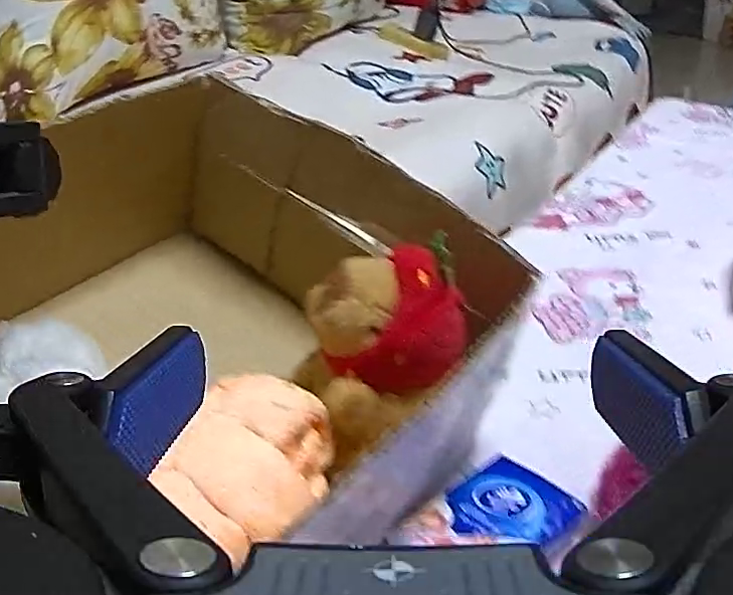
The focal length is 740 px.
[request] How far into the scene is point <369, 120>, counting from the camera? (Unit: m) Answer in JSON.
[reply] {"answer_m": 1.117}
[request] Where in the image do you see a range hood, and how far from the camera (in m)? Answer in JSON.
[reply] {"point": null, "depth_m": null}
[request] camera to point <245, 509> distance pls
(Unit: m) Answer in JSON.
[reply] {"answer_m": 0.230}
